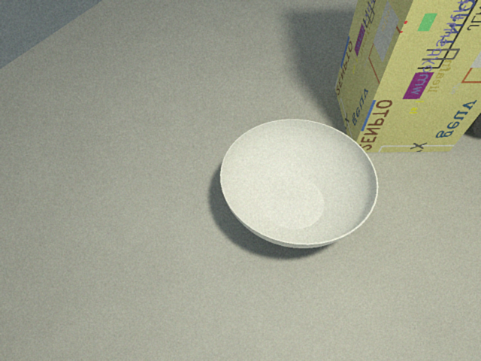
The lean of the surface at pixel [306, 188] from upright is 90 deg.
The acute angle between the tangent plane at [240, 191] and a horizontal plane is 45 deg.
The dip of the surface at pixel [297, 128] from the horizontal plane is 73 deg.
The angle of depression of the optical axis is 54 deg.
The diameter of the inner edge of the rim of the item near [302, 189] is 128 mm.
